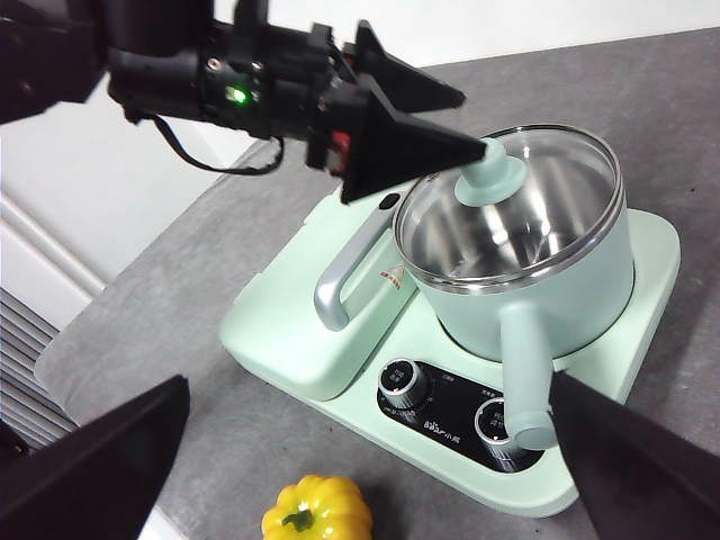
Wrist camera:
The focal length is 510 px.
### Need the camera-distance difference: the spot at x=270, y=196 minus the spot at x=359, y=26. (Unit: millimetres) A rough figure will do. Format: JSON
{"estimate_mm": 503}

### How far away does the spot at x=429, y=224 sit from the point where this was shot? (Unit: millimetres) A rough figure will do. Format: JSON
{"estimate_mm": 396}

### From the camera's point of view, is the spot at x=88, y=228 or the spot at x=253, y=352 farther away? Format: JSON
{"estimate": "spot at x=88, y=228"}

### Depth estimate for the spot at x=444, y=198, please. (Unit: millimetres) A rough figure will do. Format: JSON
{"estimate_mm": 392}

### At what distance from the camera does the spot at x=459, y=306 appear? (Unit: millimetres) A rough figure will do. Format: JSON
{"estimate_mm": 341}

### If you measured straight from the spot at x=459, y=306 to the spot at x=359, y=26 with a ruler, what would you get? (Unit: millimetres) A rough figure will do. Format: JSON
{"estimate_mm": 198}

